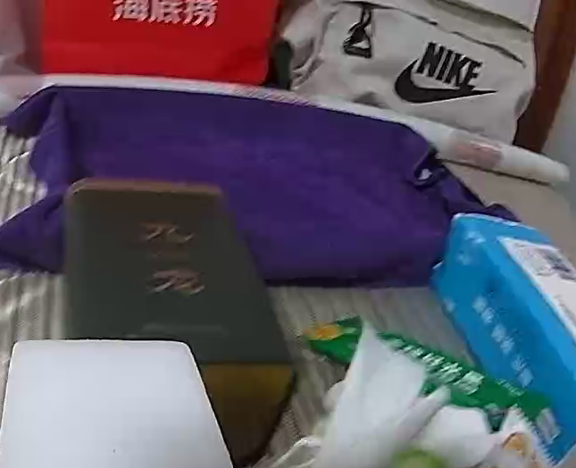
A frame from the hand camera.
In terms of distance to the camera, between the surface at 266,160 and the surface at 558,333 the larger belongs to the surface at 266,160.
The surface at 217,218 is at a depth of twenty-four centimetres.
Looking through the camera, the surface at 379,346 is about twenty centimetres away.
